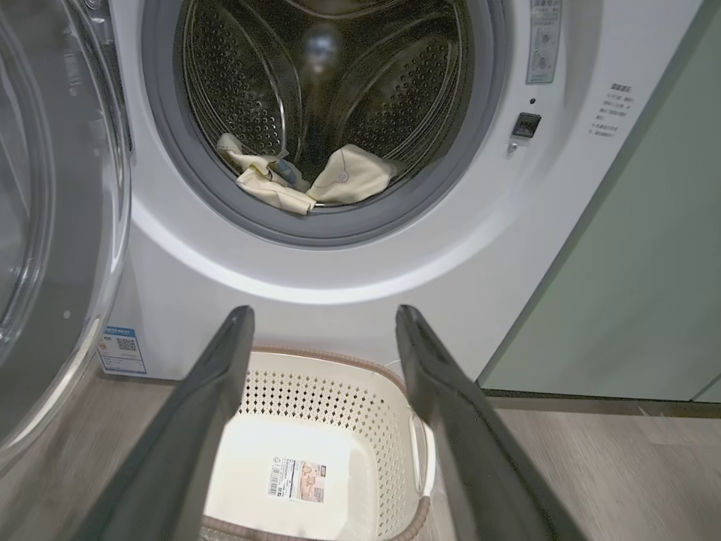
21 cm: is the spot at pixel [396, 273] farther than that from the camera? Yes
